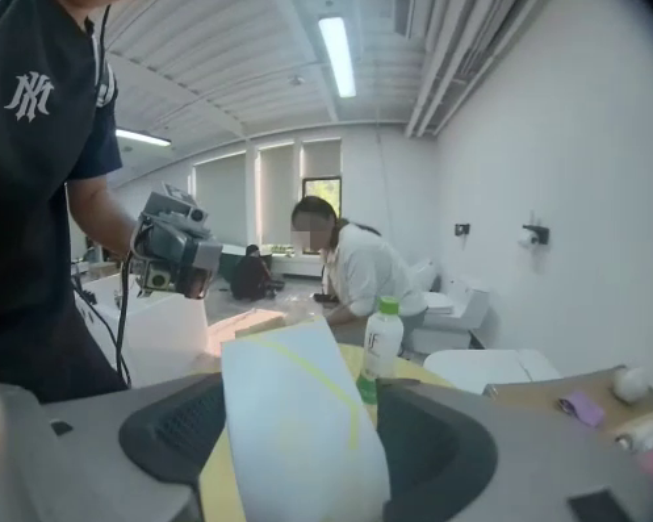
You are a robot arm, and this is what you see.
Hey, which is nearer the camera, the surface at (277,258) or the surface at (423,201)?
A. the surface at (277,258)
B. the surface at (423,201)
B
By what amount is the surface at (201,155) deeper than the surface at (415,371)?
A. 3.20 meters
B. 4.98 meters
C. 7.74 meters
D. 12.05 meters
A
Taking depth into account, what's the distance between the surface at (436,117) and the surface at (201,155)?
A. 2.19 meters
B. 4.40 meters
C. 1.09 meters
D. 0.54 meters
B
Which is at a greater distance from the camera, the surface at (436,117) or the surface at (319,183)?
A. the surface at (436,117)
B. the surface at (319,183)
B
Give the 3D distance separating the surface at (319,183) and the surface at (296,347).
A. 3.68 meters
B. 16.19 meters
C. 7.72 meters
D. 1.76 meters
A
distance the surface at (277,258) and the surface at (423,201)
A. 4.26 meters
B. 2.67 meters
B
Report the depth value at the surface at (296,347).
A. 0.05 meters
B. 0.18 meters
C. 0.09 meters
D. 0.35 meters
C
